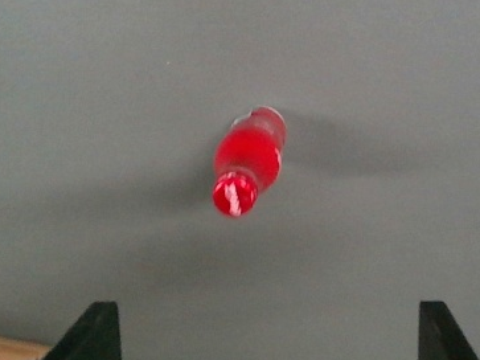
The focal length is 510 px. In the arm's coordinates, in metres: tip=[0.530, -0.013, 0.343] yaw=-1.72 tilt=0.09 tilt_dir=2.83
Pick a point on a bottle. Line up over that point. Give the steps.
Bottle: pixel (249, 158)
Going straight down, the gripper lands at: (292, 114)
Error right in the picture ≈ -0.027 m
Error up in the picture ≈ -0.005 m
Picture right, in the arm's axes = (cos(yaw), sin(yaw)) = (cos(-1.72), sin(-1.72)) = (-0.149, -0.989)
Picture up, in the arm's axes = (-sin(yaw), cos(yaw)) = (0.989, -0.149)
Move = error right · picture right + error up · picture up = -0.027 · (-0.149, -0.989) + (-0.005) · (0.989, -0.149) = (-0.001, 0.027) m
Target = tip + move = (0.530, -0.013) + (-0.001, 0.027) = (0.529, 0.014) m
Distance to move = √((-0.001)² + 0.027²) = 0.027 m
Lined up before the move (within 0.02 m)? 0.027 ≥ 0.02, so no
